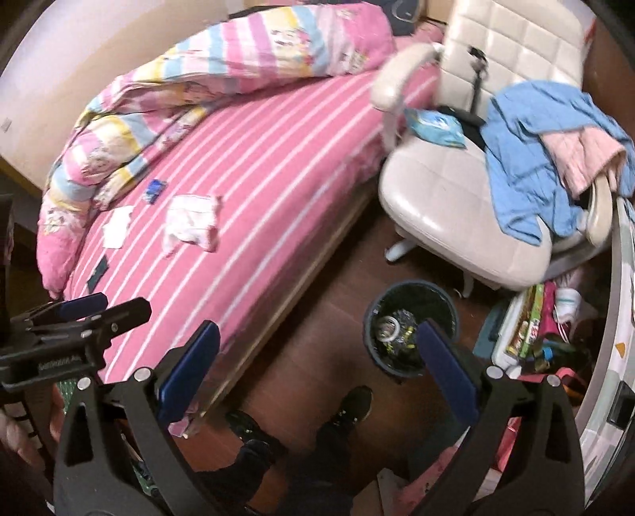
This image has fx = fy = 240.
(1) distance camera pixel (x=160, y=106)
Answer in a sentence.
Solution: From the viewpoint of this photo, pixel (x=160, y=106) is 57.2 centimeters away.
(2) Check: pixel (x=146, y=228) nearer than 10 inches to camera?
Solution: no
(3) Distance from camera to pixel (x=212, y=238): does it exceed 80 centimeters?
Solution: no
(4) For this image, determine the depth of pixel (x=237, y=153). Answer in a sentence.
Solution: From where the picture was taken, pixel (x=237, y=153) is about 57.4 centimeters away.
